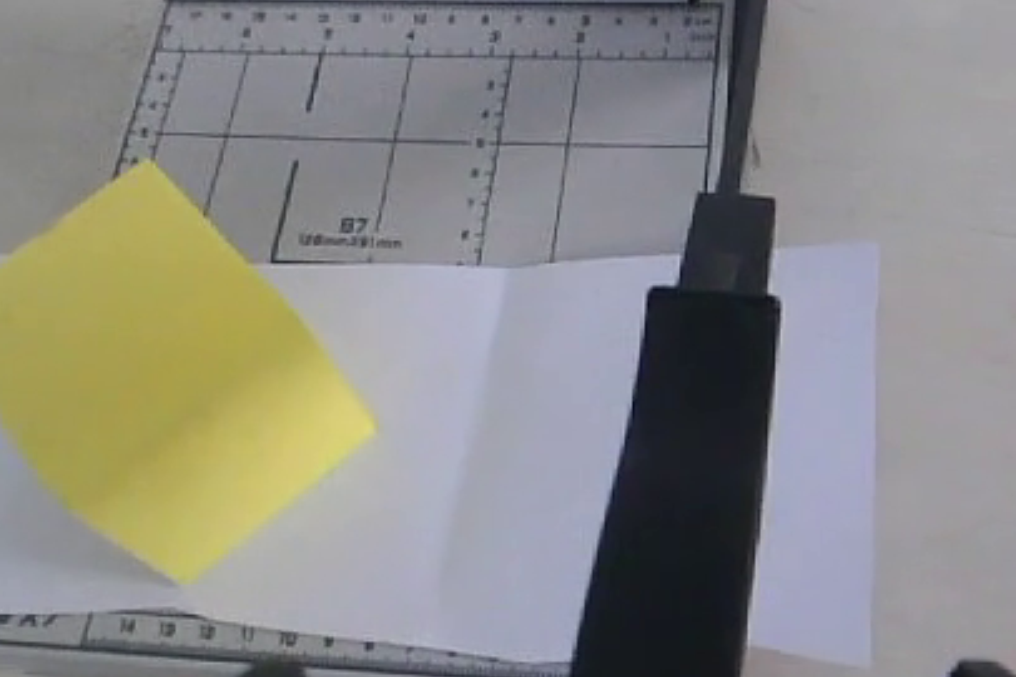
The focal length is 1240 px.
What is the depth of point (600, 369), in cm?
30.8
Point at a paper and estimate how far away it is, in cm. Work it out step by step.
Pixel: (156, 382)
Edges: (44, 237), (264, 520)
Apparent size = sqrt((264 - 44)**2 + (520 - 237)**2) = 358 px
True size ~ 8.0 cm
Depth = focal length * true size / apparent size = 1240 * 8.0 / 358 = 27.7 cm
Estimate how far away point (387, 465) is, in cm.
31.0
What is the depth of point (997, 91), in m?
0.382
